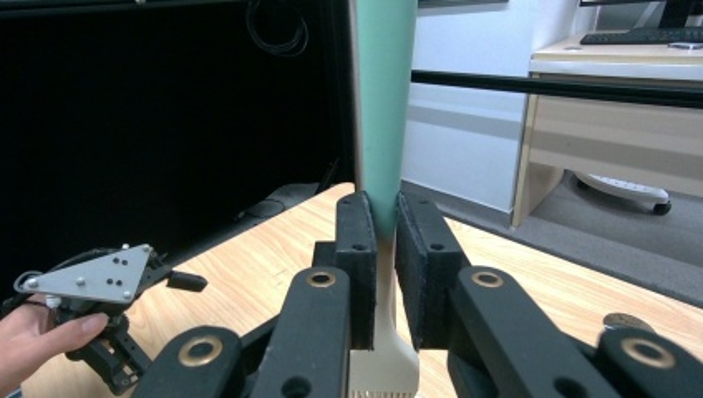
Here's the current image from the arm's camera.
Less than 56 mm between the lens and the utensil at <382, 106>? Answer yes or no.
Answer: no
Need depth of the point at <68, 113> from the camera. Use mm. Answer in a sentence.
Answer: Looking through the camera, the point at <68, 113> is about 1066 mm away.
Is it more than 400 mm from the camera to the point at <579, 88>? Answer yes or no.
Answer: yes
Give me the direct distance from the point at <665, 317> to the utensil at <382, 106>. Use mm. Answer in a sentence.
Answer: The straight-line distance between the point at <665, 317> and the utensil at <382, 106> is 513 mm.
What is the distance between the camera and the point at <295, 32> in mm? Answer in a sentence.
Answer: The distance between the lens and the point at <295, 32> is 1544 mm.
